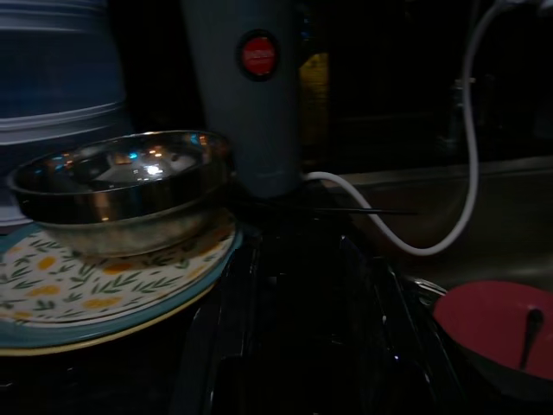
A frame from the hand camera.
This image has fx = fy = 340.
In standard image coordinates, is the x value of the teal plate at 15,336 greater than half the image width?
A. no
B. yes
A.
If the image were mirrored left to right before planning, on which side, left or right, would the teal plate at 15,336 appear?
A. right
B. left
A.
